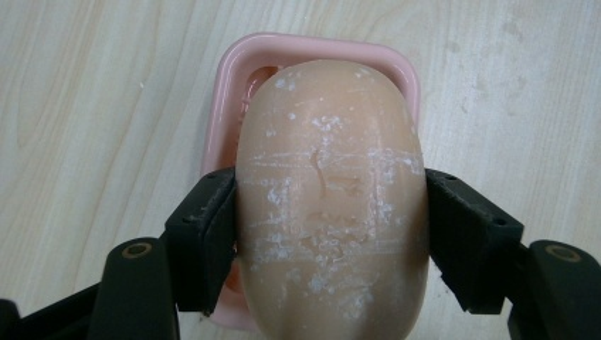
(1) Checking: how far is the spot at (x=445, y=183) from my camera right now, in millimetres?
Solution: 85 millimetres or so.
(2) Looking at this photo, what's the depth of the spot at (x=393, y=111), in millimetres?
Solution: Roughly 84 millimetres from the viewpoint.
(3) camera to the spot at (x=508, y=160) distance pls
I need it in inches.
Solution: Estimated at 6.1 inches.
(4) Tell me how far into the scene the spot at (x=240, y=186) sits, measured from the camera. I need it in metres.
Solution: 0.084 metres or so.
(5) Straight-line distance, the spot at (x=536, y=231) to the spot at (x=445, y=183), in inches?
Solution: About 4.1 inches, straight-line.
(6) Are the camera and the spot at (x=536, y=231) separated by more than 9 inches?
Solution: No.
